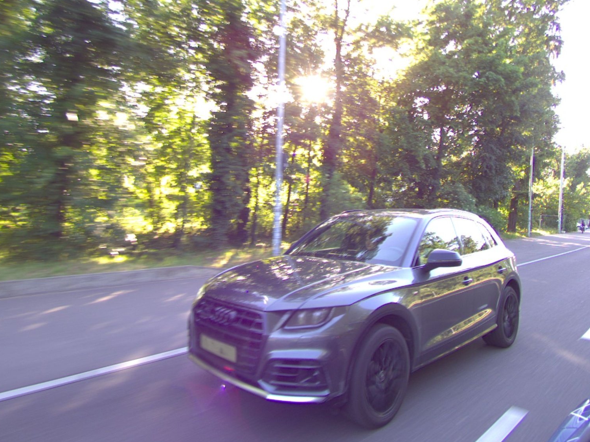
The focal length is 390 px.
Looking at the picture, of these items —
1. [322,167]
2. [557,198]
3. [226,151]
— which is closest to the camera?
[226,151]

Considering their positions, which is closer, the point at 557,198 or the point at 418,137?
the point at 418,137

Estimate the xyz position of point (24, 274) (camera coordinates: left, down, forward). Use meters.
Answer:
(5.52, 1.05, 7.62)

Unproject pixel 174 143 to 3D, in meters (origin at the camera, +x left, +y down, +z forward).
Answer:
(5.68, -3.52, 18.05)

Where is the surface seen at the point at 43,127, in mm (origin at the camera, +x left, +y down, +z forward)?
(5677, -2024, 8430)

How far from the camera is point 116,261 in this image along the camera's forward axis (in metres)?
11.1

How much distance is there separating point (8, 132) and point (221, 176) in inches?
253

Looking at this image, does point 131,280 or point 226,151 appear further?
point 226,151

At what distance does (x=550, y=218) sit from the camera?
4987 cm

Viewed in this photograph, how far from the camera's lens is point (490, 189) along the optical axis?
27605 millimetres

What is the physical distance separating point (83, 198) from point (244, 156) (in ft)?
18.8

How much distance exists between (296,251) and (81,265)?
262 inches

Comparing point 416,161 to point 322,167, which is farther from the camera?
point 416,161

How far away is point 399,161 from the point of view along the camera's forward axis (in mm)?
22145

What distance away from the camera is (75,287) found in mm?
7905

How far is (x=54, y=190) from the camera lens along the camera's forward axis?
342 inches

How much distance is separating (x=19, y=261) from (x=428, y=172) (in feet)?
76.9

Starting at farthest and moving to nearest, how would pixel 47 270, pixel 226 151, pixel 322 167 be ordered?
pixel 322 167 → pixel 226 151 → pixel 47 270

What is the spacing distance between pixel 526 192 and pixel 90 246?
3784cm

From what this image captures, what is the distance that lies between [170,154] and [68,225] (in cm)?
918

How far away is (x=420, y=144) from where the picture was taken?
2129cm

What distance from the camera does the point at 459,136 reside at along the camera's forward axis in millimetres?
28559

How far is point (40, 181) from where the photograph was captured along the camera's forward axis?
830cm
